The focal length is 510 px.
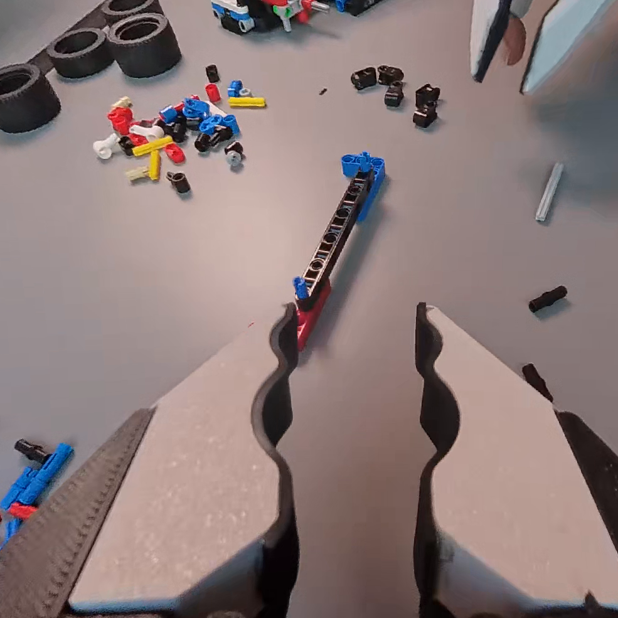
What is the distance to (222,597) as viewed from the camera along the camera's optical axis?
64 millimetres

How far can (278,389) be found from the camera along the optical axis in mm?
102

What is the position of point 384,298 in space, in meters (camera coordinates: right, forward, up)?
(0.035, 0.218, 0.003)

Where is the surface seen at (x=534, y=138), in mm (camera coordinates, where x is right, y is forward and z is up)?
(121, 266, 88)

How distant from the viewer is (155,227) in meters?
0.276

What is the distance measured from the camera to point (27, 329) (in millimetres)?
246

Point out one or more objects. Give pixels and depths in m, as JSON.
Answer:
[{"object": "thin grey axle", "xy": [548, 191], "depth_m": 0.235}, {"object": "long black beam sub-assembly", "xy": [339, 238], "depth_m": 0.223}]

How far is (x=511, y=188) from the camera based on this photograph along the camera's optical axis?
0.246 meters

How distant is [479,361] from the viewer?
4.12 inches

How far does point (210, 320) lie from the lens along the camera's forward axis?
0.753 feet

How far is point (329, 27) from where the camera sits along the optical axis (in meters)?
0.379
